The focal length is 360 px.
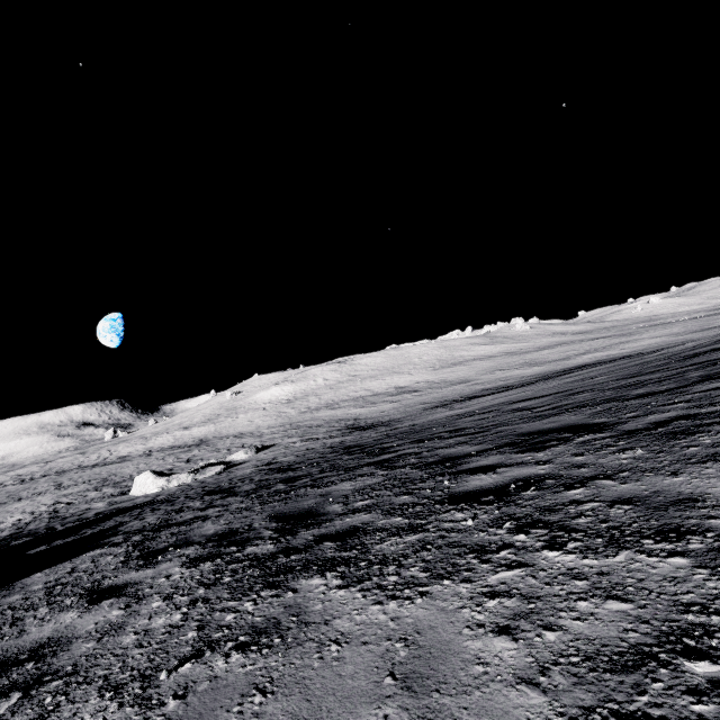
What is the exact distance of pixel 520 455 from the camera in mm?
4578

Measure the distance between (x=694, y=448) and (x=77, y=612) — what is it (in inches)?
220

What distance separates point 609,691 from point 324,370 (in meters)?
79.3

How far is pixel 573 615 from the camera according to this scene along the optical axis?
152 cm

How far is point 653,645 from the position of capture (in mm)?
1277

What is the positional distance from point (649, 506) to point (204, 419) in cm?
7659

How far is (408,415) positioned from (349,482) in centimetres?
2067

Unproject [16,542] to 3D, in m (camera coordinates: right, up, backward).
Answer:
(-11.65, -6.20, -12.20)

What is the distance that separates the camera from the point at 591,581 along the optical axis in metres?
1.71

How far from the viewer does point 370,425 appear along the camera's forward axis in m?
26.2

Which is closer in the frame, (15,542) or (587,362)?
(15,542)

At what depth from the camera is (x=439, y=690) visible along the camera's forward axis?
1325 mm

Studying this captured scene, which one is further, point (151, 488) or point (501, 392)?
point (501, 392)

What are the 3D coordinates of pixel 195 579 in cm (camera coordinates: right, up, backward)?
(-146, -195, -319)

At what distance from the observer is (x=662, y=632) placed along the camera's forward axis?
1.32 meters

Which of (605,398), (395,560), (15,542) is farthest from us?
(15,542)

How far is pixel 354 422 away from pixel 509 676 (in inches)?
1190

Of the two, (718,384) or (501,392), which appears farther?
(501,392)

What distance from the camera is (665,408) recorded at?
16.2 ft

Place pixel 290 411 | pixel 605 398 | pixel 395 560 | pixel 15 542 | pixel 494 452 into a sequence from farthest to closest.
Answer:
1. pixel 290 411
2. pixel 15 542
3. pixel 605 398
4. pixel 494 452
5. pixel 395 560

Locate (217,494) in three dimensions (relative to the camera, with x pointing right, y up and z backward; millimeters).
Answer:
(-3814, -3603, -9648)

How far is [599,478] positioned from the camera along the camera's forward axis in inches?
118

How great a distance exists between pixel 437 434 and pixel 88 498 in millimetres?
25448
